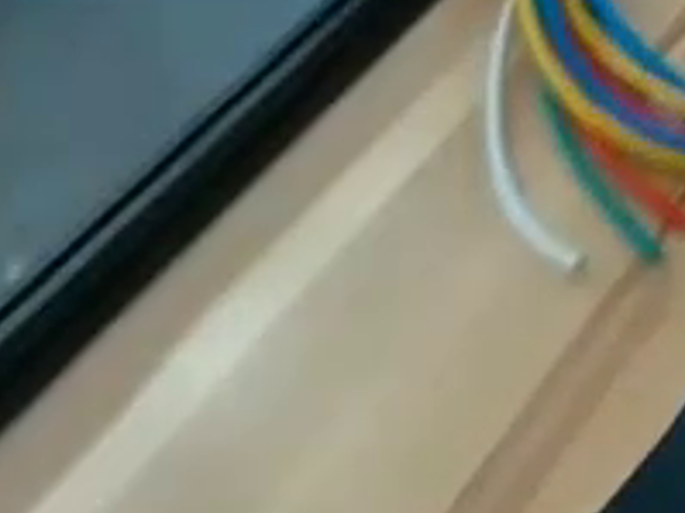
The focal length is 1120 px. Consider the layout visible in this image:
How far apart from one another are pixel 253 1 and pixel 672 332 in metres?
2.232

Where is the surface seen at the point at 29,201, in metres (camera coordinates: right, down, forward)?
(-0.534, -0.098, 2.174)

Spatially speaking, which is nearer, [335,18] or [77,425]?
[77,425]

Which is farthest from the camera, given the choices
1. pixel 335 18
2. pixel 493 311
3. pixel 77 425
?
pixel 335 18

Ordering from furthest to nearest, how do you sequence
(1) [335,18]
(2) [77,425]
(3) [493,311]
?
(1) [335,18] → (2) [77,425] → (3) [493,311]

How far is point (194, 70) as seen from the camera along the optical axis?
228.8 cm

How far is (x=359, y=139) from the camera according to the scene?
0.379m

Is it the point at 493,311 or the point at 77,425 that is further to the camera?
the point at 77,425

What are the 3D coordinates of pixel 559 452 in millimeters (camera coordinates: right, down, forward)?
(50, 46, 257)

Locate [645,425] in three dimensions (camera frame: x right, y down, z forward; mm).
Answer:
(70, 39, 252)

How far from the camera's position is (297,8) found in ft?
7.584

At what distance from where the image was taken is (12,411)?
346mm

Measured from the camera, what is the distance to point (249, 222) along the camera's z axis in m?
0.370

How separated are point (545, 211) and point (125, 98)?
6.776ft

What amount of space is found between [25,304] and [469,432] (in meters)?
0.147

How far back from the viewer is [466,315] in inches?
11.85

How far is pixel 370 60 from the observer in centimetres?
40.7

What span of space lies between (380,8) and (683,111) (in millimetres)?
138

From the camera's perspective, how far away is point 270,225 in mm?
364

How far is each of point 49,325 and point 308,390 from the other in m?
0.089

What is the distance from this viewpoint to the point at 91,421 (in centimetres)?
33.4

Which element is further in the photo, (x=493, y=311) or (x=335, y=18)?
(x=335, y=18)

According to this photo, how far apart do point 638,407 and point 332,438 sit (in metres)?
0.079
